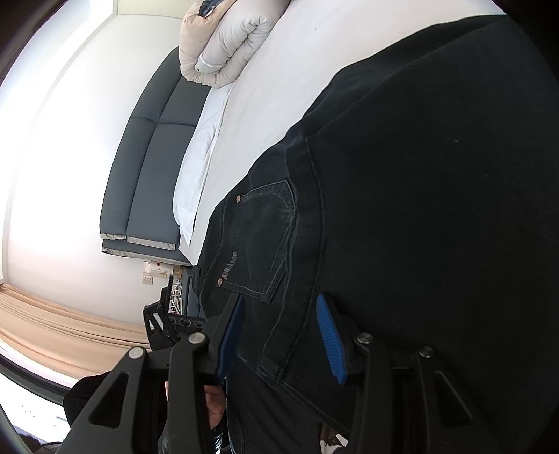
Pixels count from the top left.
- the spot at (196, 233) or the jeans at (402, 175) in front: The jeans at (402, 175)
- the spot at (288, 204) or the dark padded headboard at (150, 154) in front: The spot at (288, 204)
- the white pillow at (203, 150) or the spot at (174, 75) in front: The white pillow at (203, 150)
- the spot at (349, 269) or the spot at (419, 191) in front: The spot at (419, 191)
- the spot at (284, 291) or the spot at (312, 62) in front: The spot at (284, 291)
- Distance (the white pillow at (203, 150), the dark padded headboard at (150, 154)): 553 millimetres
